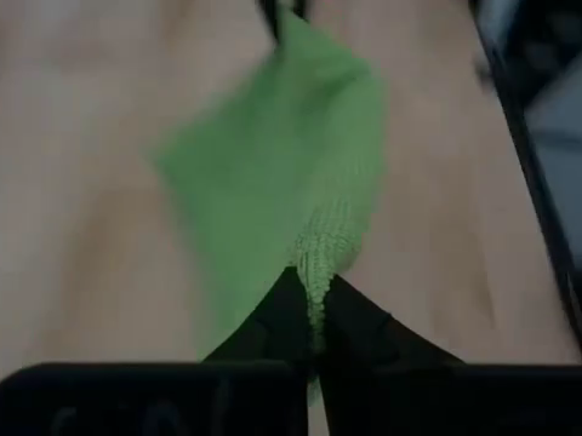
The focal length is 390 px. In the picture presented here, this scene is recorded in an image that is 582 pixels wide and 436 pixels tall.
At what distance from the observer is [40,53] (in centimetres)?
32.4

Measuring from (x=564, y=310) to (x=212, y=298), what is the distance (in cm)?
24.2

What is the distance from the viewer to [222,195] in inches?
10.63

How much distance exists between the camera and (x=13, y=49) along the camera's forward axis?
0.32 metres

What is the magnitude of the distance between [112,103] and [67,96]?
35 mm

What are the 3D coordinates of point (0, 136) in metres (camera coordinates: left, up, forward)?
(0.208, 0.059, 0.272)

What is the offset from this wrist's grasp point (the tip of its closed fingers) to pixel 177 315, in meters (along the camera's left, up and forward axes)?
(0.073, -0.037, 0.117)

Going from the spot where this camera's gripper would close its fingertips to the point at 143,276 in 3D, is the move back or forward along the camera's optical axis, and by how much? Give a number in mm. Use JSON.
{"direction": "forward", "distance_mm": 125}

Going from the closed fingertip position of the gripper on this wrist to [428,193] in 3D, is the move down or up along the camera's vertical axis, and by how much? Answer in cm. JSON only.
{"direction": "up", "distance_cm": 4.0}

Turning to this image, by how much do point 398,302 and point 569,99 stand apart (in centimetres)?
32.7

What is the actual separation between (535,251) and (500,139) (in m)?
0.12

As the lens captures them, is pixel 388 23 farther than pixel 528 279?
Yes

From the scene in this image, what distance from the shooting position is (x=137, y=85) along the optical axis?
1.056 ft

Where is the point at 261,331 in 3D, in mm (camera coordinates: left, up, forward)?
(5, -20, 68)

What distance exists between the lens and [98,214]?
25.2 cm

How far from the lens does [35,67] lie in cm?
31.4

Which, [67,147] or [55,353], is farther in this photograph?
[67,147]

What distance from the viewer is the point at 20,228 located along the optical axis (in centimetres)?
23.8

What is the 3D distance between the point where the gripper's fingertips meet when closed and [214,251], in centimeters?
15.2

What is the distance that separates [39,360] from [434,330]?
0.23 meters

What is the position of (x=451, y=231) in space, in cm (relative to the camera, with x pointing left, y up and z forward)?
(-11.9, -1.0, 29.6)

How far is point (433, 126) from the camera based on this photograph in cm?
35.6

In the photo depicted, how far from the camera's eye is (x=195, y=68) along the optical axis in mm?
345

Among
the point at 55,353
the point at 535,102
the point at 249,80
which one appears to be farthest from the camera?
the point at 535,102

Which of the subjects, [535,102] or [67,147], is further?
[535,102]

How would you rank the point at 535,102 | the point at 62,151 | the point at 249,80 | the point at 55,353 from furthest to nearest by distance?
the point at 535,102 → the point at 249,80 → the point at 62,151 → the point at 55,353

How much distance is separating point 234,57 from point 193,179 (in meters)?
0.15
